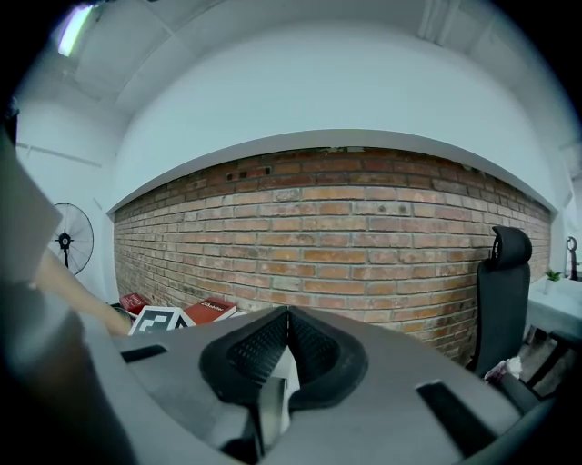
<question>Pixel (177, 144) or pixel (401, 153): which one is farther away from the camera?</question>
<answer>Pixel (177, 144).</answer>
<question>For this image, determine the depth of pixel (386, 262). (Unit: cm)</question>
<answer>Roughly 43.2 centimetres.</answer>
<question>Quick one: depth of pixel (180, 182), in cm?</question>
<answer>Roughly 67.1 centimetres.</answer>
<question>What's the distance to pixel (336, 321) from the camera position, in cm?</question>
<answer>Roughly 8.2 centimetres.</answer>
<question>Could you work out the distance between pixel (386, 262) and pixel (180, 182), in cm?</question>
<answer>Roughly 112.9 centimetres.</answer>
